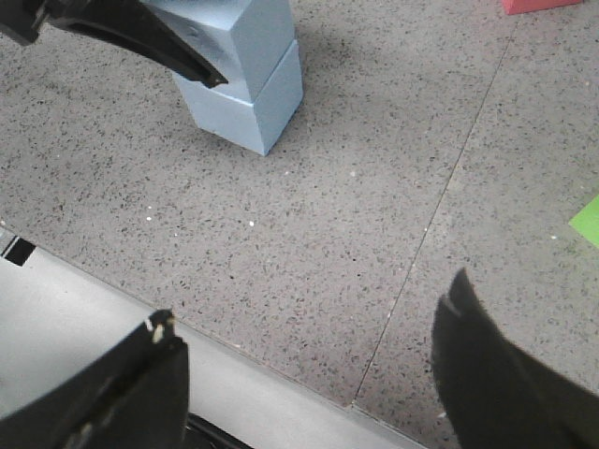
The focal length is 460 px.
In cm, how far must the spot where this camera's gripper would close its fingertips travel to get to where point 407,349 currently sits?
17.8

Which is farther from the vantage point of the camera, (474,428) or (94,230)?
(94,230)

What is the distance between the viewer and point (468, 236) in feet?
0.988

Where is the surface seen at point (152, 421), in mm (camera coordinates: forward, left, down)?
(95, 29, 42)

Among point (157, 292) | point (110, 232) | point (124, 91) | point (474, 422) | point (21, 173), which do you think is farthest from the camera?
point (124, 91)

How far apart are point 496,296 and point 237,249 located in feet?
0.547

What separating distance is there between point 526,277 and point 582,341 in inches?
1.80

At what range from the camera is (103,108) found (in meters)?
0.369

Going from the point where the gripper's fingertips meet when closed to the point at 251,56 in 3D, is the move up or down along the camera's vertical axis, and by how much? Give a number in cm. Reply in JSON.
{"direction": "up", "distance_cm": 12.0}

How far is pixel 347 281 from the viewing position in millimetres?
296

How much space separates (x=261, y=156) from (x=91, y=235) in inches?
5.19

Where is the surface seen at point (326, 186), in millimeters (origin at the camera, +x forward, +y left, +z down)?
(325, -21, -19)

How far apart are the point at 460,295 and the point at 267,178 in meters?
0.151

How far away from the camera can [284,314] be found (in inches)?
11.44

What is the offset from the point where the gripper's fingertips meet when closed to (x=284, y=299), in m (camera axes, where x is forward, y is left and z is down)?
(0.178, 0.011, 0.023)

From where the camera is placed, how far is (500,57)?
14.07 inches

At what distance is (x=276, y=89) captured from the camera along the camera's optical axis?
306mm

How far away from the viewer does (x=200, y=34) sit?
24.3cm

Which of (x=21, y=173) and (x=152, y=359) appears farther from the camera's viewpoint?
(x=21, y=173)

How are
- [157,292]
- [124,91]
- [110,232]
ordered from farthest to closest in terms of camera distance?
[124,91], [110,232], [157,292]

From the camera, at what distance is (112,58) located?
390 mm

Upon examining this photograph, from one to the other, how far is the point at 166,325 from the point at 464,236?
0.243m

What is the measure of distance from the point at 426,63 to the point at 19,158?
0.323 metres

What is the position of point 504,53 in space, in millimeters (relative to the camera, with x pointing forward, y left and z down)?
(359, -160, -124)

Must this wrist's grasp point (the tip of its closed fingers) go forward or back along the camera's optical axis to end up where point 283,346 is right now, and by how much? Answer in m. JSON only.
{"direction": "forward", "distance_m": 0.166}

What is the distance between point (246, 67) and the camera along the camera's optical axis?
0.854ft

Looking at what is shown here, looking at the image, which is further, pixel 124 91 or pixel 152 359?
pixel 124 91
